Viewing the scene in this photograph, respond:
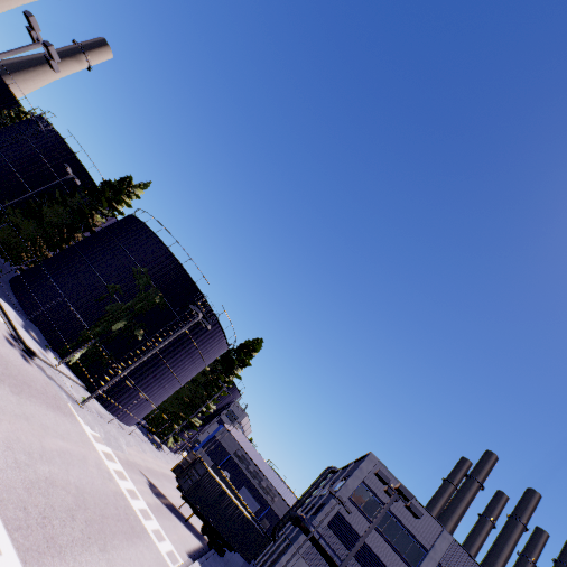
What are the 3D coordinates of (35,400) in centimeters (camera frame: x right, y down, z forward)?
(-1251, 588, 1828)

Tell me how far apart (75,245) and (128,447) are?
63.0 feet

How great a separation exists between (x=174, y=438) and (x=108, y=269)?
22630mm

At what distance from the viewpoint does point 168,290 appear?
32507 millimetres

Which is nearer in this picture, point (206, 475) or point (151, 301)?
point (206, 475)

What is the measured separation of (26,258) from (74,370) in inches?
588

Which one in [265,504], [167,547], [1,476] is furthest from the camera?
[265,504]

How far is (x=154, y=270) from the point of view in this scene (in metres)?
32.5

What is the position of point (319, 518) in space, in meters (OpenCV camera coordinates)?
(3.04, 19.65, 30.10)

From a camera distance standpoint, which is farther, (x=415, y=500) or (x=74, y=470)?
(x=415, y=500)

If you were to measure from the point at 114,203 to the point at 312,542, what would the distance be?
37191 mm

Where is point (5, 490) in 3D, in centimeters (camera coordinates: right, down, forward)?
(-838, 621, 1094)

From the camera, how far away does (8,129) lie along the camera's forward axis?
41594 mm

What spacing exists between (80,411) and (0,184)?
2921 centimetres

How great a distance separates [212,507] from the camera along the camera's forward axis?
29.2m

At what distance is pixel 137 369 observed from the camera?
31.7 metres

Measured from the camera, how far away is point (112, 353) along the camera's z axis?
30.4 metres

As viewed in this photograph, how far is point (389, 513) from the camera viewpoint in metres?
30.7

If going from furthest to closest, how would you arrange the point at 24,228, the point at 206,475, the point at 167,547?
the point at 24,228 > the point at 206,475 > the point at 167,547

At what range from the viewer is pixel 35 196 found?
3972cm

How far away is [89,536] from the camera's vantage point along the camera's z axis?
13.5 m

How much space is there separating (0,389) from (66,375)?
11960 mm

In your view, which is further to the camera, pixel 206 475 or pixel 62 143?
pixel 62 143
